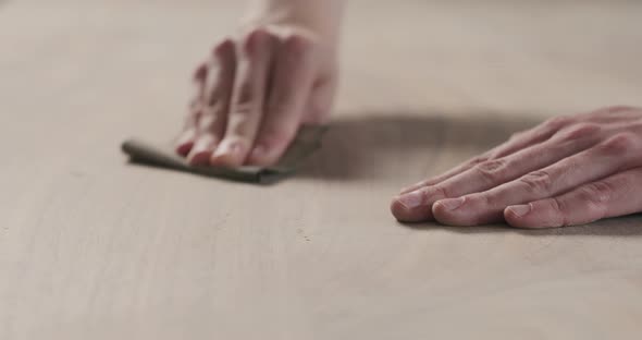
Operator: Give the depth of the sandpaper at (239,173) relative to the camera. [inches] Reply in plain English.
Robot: 31.9 inches or so.
